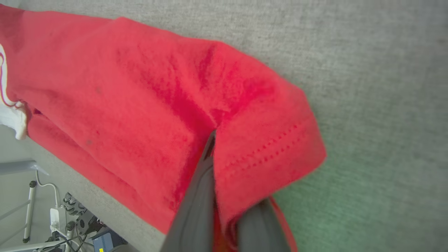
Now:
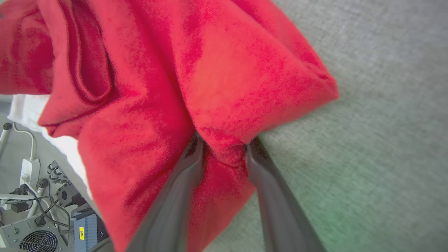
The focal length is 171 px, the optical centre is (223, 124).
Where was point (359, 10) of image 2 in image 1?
out of view
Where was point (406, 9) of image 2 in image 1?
out of view
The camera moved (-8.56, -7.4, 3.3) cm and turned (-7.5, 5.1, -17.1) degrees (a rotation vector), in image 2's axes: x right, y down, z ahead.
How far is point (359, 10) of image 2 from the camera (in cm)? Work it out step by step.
Match in image 1: out of view, so can't triangulate
Depth by eye: about 7.0 cm
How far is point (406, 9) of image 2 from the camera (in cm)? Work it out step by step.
Match in image 1: out of view, so can't triangulate
Depth by eye: about 6.5 cm
